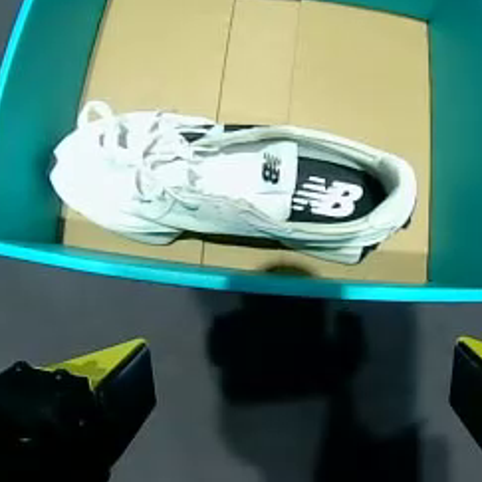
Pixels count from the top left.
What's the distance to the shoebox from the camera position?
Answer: It's roughly 13.4 in from the lens.
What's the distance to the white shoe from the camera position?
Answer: It's roughly 11.0 in from the lens.
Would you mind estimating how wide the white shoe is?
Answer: That'd be about 3.0 in.
